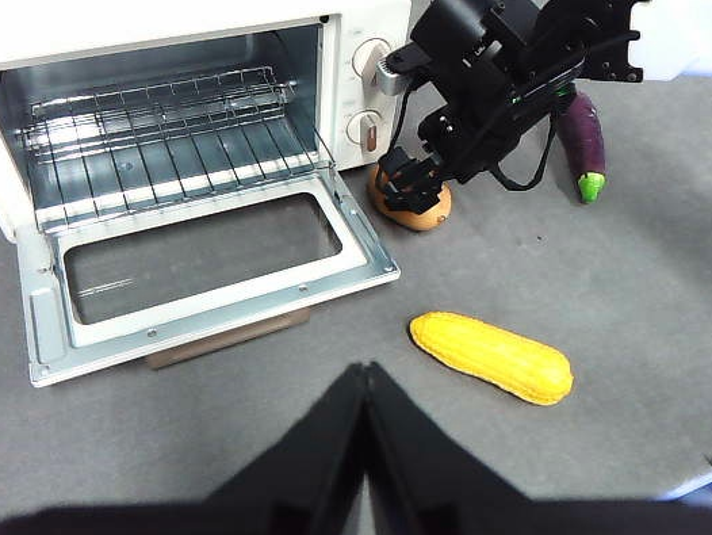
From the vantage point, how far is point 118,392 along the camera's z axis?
0.487m

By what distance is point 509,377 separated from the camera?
48.5 centimetres

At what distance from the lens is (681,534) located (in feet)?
0.173

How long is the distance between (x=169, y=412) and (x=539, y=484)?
0.286m

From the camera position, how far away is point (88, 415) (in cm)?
47.3

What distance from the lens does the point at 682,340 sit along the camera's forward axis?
0.556 m

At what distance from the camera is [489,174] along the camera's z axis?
67.5 cm

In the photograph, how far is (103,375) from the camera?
0.494 metres

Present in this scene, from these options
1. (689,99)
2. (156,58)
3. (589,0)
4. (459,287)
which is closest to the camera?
(589,0)

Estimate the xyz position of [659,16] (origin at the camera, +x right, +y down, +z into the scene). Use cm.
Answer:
(18.3, -15.1, 36.9)

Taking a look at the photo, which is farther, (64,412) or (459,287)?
(459,287)

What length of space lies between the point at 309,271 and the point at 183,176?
0.161m

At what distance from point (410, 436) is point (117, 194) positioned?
0.507 m

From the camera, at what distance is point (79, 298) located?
0.537 metres

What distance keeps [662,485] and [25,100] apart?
655 millimetres

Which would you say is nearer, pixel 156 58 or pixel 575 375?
pixel 575 375

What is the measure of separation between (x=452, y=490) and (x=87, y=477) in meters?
0.435

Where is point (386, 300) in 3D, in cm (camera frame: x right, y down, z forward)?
(2.8, 3.0, 56.1)

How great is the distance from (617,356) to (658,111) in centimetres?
38.8

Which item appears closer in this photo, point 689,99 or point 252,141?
point 252,141

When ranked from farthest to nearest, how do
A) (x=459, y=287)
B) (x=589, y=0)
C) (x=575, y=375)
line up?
(x=459, y=287) → (x=575, y=375) → (x=589, y=0)

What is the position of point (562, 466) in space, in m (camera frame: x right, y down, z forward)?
(0.159, 0.153, 0.475)

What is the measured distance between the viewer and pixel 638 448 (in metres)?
0.489
